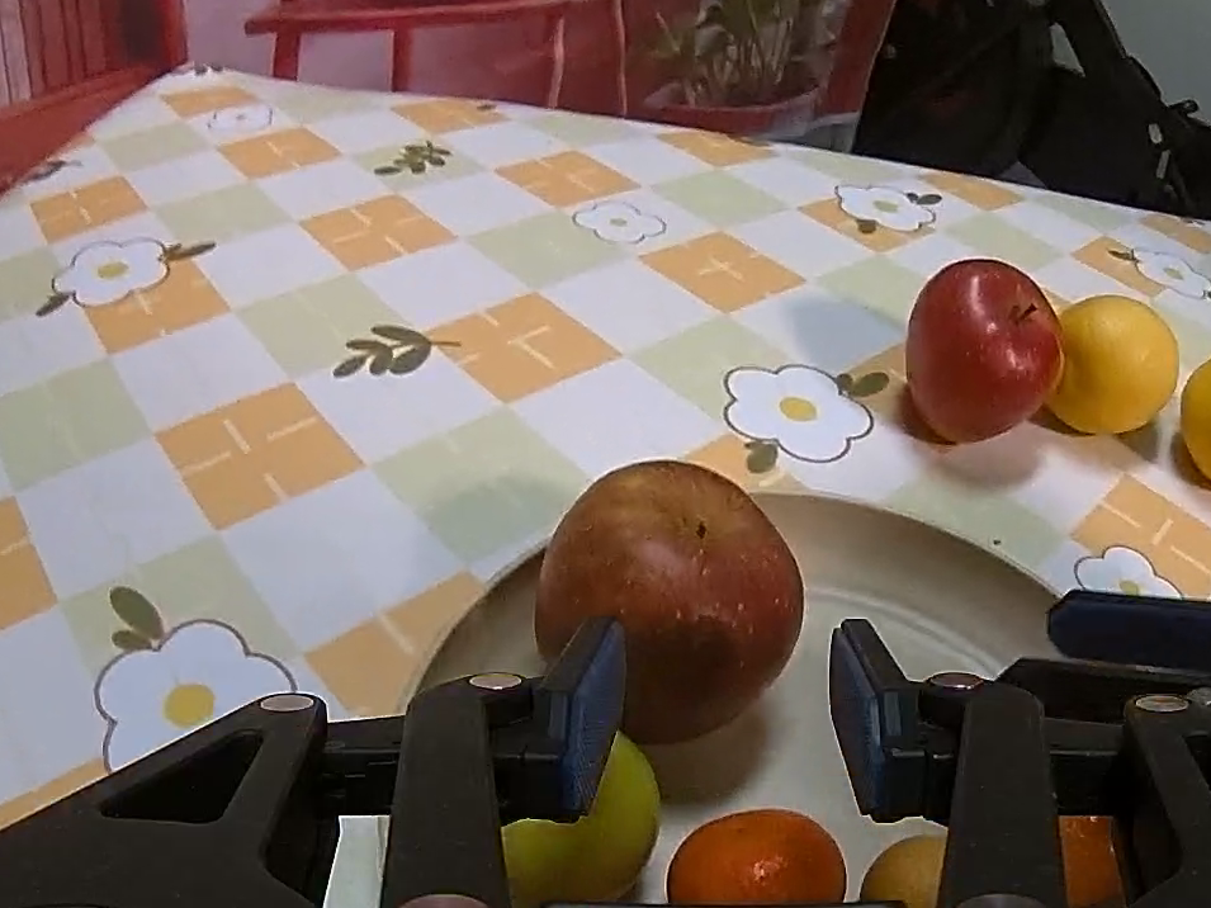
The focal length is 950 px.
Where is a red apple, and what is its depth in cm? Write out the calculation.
Position in the image: (983, 356)
Opposite edges: (972, 260), (992, 436)
Apparent span = √((992 − 972)² + (436 − 260)²) = 177 px
True span ≈ 6.3 cm
Distance from the camera = focal length × true span / apparent span = 950 × 6.3 / 177 = 33.8 cm
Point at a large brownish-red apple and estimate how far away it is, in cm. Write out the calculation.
Position in the image: (673, 552)
Opposite edges: (573, 505), (765, 689)
Apparent span = √((765 − 573)² + (689 − 505)²) = 266 px
True span ≈ 6.0 cm
Distance from the camera = focal length × true span / apparent span = 950 × 6.0 / 266 = 21.4 cm
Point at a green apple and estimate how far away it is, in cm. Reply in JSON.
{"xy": [589, 860], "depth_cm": 16.1}
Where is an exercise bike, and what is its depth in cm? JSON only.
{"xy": [969, 88], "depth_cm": 137.1}
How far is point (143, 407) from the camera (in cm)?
28.5
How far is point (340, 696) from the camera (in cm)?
22.1
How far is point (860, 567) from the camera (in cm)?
26.9
